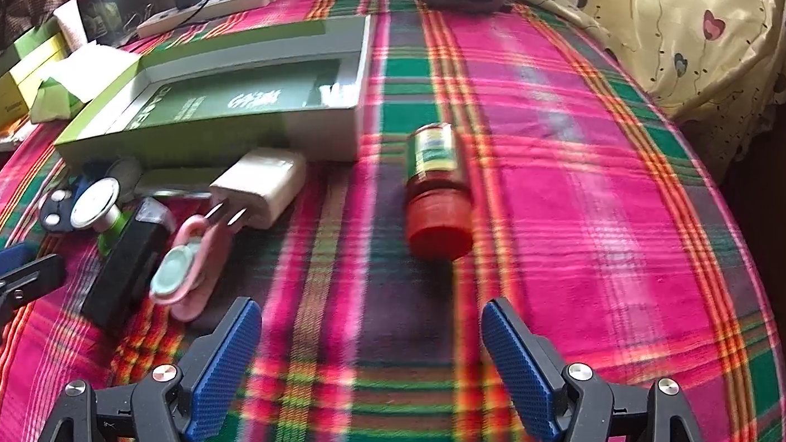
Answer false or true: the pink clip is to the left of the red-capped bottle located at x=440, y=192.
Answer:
True
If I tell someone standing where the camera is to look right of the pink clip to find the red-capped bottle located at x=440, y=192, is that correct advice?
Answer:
Yes
